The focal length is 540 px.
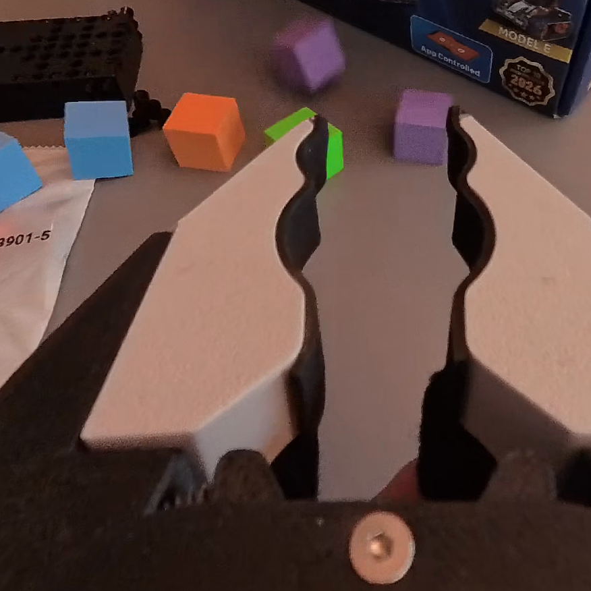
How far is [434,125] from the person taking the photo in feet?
0.757

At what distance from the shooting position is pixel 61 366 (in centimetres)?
8.0

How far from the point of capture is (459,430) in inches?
7.44

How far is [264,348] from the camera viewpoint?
7.7cm

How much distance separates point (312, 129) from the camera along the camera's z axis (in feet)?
0.389

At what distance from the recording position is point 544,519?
5.4cm

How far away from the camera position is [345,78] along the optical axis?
0.946 ft

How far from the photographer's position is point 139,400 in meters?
0.075
